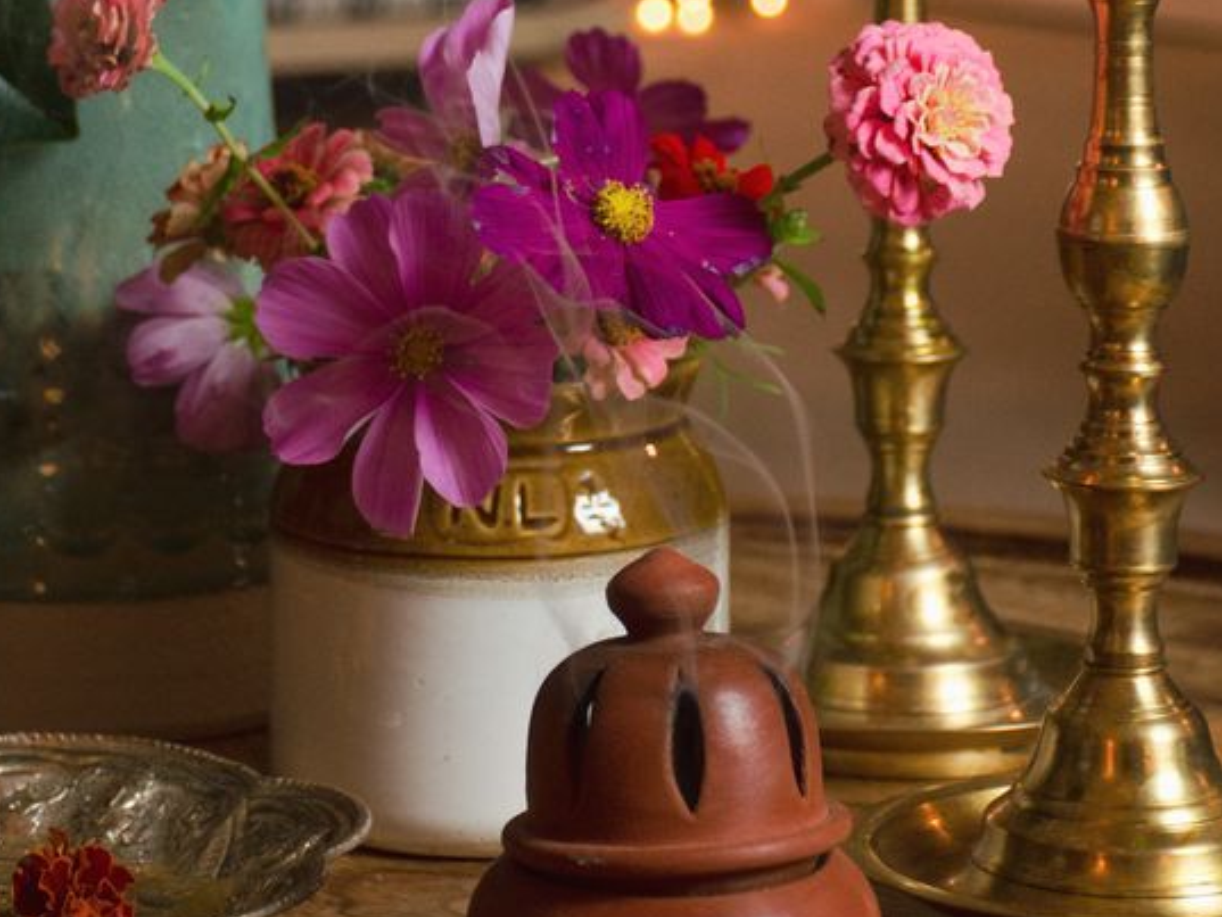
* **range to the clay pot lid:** 105.1 cm
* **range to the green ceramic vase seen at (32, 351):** 132.6 cm
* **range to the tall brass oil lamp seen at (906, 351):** 135.8 cm
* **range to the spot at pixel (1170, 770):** 117.0 cm
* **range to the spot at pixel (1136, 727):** 117.2 cm
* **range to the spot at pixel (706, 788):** 104.9 cm
